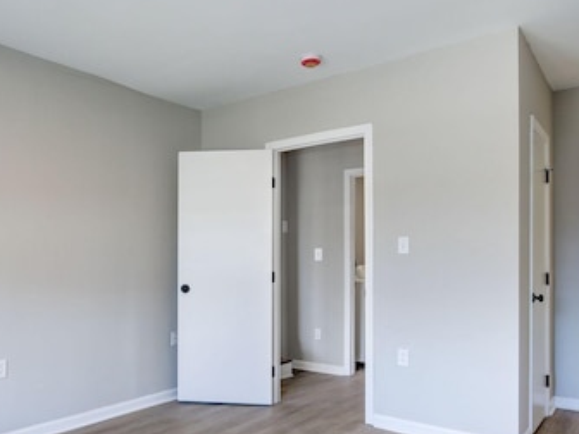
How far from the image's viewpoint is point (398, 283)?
3.52 m

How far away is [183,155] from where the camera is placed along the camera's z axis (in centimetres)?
414

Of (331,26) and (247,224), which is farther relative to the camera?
(247,224)

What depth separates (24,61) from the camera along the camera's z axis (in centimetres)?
309

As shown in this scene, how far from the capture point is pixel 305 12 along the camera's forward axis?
2.90 metres

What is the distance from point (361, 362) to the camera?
550cm

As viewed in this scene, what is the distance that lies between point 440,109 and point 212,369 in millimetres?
2434

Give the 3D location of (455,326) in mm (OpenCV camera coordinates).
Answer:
(970, 674, 3309)

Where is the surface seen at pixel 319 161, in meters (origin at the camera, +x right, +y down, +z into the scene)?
(0.26, -0.54, 5.42)

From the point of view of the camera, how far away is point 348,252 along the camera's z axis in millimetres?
5252

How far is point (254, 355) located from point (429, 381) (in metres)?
1.32

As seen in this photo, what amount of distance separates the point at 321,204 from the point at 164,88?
2082mm

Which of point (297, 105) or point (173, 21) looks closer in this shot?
point (173, 21)

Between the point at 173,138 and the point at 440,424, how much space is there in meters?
2.87

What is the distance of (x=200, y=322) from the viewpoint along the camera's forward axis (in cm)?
401

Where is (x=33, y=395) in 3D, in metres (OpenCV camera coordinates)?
(-1.60, 1.12, 2.94)

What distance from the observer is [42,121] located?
3.16m

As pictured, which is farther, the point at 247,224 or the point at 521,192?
the point at 247,224

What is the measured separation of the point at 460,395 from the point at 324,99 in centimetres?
217

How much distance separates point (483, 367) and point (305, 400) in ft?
4.87

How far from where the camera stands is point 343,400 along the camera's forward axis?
13.7 ft
